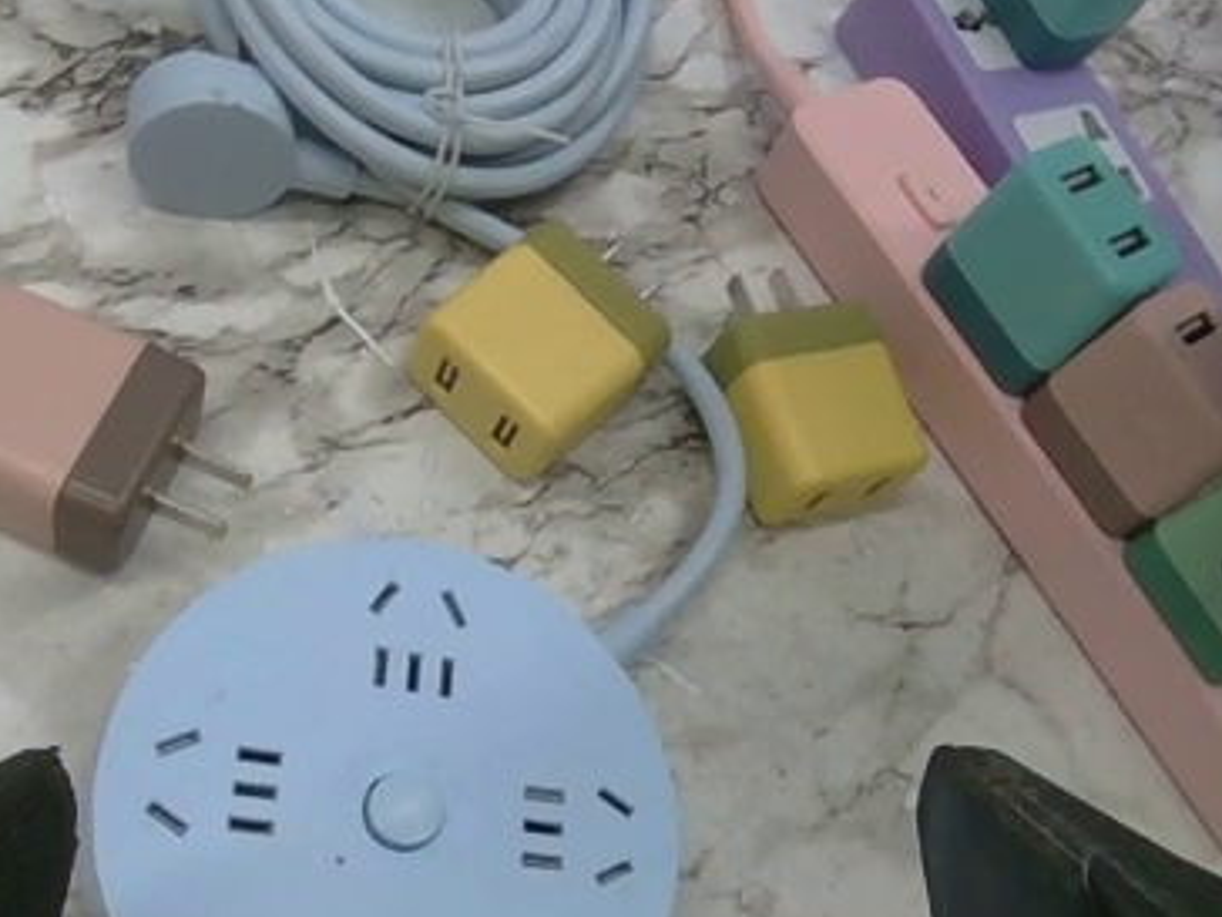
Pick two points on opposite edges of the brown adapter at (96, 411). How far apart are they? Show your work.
Real span ≈ 4.4 cm
Edge pixels: (30, 545), (134, 337)
Apparent span = √((134 - 30)² + (545 - 337)²) = 233 px
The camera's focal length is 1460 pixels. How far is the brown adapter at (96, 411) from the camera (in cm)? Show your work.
Distance from the camera = focal length · real span / apparent span = 1460 · 4.4 / 233 = 27.6 cm
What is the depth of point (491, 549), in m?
0.32
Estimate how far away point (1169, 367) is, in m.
0.31
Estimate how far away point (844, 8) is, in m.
0.43
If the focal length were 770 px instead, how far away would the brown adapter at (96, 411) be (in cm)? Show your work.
Distance from the camera = focal length · real span / apparent span = 770 · 4.4 / 233 = 14.5 cm
